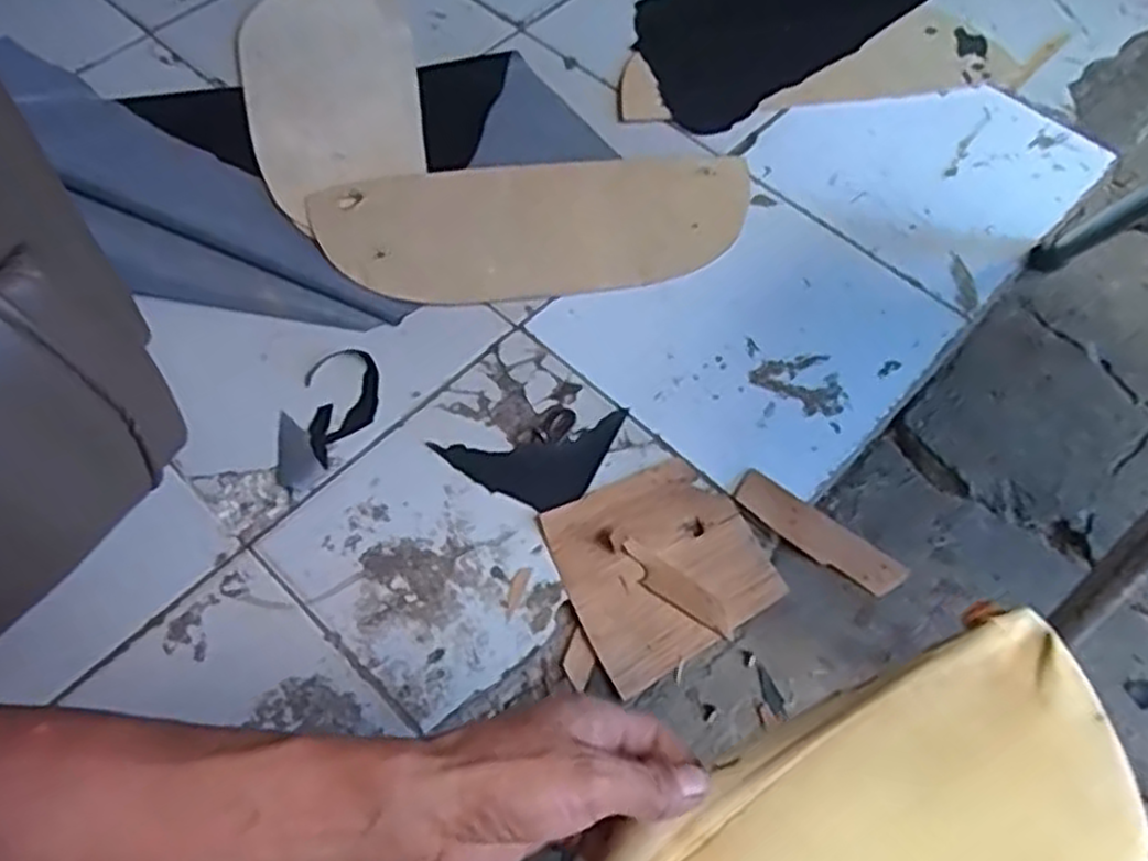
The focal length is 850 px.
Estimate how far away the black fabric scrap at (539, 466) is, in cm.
70.2
